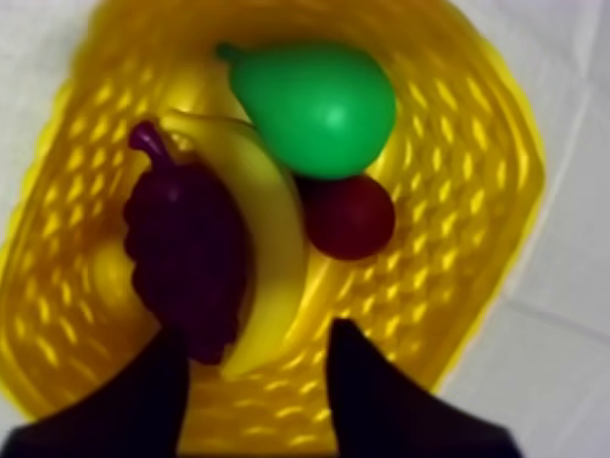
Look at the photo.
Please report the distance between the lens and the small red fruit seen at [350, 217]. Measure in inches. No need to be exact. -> Approximately 9 in.
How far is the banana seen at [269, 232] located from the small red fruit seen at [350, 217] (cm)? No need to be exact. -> Approximately 4 cm.
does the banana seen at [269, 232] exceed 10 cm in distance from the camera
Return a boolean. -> True
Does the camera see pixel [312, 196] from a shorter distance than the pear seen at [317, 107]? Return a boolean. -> False
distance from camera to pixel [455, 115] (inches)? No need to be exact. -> Approximately 8 in.
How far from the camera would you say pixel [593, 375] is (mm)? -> Approximately 348 mm.
